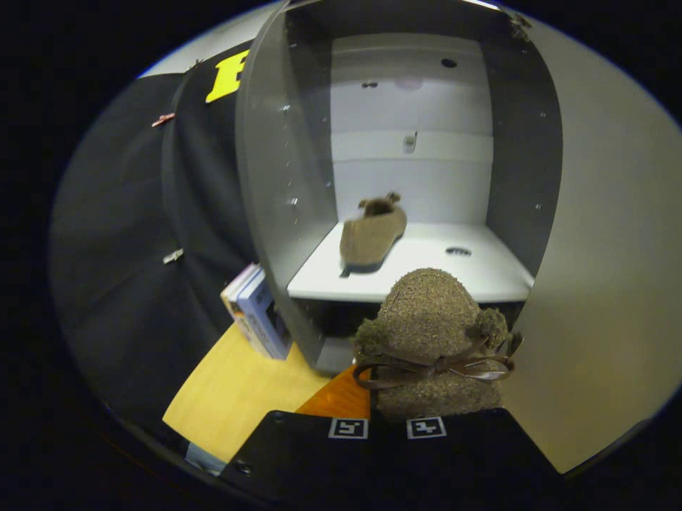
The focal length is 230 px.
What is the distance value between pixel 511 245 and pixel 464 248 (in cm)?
8.2

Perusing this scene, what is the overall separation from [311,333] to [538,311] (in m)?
0.355

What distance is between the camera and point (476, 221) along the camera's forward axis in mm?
424

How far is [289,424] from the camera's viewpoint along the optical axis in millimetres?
61

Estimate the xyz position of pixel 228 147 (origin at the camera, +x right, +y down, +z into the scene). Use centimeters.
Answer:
(-42.0, -43.2, 67.2)

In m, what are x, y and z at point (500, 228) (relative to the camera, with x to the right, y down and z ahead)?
(0.279, -0.059, 0.342)

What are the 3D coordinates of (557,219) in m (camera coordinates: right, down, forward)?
(0.219, -0.048, 0.161)

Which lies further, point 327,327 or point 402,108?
point 327,327

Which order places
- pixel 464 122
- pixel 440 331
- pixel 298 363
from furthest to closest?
pixel 298 363 → pixel 464 122 → pixel 440 331

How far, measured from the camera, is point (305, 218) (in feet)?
1.183

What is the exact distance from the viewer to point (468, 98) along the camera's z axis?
300 mm

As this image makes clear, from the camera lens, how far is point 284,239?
305 mm

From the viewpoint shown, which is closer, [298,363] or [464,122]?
[464,122]

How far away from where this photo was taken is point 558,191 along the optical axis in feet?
0.523

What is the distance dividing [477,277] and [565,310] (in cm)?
12.4

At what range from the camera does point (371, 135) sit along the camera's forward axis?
39.8 centimetres

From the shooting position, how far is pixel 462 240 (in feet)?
1.177

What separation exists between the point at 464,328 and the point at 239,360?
24.60 inches

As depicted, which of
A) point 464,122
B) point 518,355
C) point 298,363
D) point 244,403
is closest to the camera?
point 518,355

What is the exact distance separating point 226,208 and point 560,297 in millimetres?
919

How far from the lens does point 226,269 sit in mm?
886

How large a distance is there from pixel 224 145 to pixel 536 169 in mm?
881

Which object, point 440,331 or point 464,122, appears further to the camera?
point 464,122
